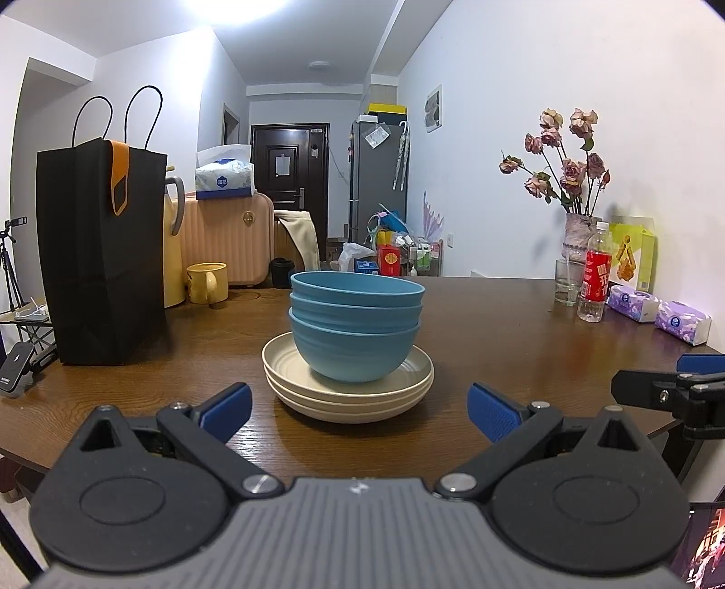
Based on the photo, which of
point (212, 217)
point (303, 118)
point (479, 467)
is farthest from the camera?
point (303, 118)

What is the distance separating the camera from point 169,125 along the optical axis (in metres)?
2.389

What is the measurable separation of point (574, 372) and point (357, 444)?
0.348 metres

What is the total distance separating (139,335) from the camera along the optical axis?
482 millimetres

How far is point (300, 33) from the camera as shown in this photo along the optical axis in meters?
2.647

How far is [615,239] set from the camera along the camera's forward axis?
0.766 metres

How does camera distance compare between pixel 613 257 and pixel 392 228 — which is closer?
pixel 613 257

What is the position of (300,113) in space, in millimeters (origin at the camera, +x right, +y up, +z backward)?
(-944, 2884, -4558)

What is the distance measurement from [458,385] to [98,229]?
1.722 ft

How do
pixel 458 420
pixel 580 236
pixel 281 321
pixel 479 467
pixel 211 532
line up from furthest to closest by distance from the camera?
pixel 580 236 → pixel 281 321 → pixel 458 420 → pixel 479 467 → pixel 211 532

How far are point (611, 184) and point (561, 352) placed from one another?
711 millimetres

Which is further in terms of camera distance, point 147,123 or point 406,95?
point 406,95

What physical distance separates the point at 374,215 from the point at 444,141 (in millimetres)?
1078

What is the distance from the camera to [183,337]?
52.0 centimetres

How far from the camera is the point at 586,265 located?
63.8cm

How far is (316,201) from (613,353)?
16.346 feet

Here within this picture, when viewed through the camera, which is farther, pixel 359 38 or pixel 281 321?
pixel 359 38

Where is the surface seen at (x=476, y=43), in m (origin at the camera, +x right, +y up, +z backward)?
(0.696, 1.564, -1.516)

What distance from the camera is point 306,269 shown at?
3.588ft

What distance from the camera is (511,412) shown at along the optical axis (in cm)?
10.7

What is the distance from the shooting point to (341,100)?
4.542 m

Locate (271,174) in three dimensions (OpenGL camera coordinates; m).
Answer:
(-1.389, 1.964, -4.831)

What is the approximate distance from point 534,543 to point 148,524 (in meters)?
0.065
